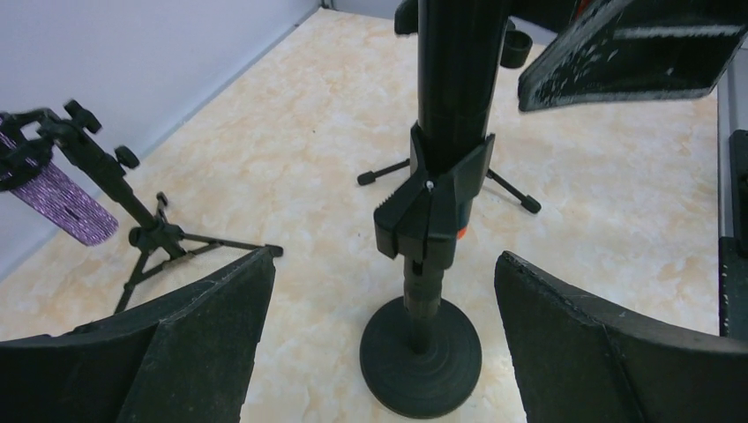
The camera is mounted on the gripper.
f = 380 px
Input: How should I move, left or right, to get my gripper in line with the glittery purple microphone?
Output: Left.
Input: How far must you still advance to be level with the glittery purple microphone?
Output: Approx. 0.143m.
